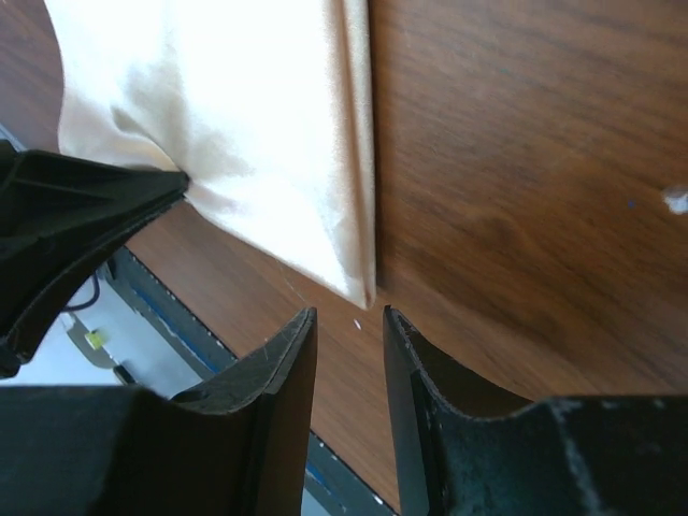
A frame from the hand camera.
(1) Please find the distance between the cloth @ [242, 94] and the gripper's fingertips. In cm, please. Tell me briefly.
Solution: approx 10.0 cm
